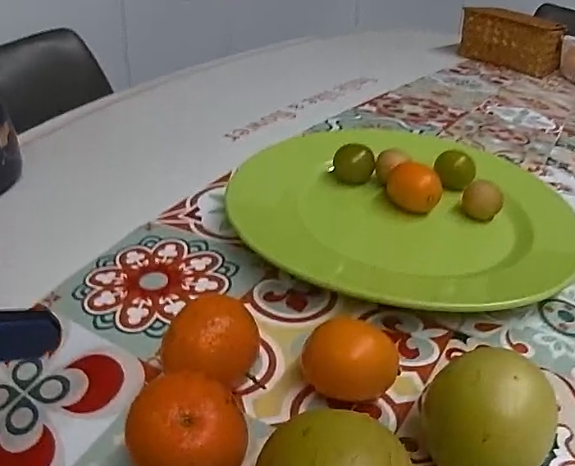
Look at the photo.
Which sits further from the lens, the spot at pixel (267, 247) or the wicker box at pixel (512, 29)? the wicker box at pixel (512, 29)
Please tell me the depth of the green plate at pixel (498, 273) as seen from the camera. ~24.4 centimeters
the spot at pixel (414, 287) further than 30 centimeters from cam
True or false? false
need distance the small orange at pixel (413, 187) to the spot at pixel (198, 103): ~31.6 centimeters
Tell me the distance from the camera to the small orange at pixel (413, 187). ~29.6 centimeters
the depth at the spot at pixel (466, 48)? ~82.0 centimeters
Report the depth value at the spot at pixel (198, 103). ~53.6 centimeters
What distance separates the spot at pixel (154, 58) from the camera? ~122.9 centimeters
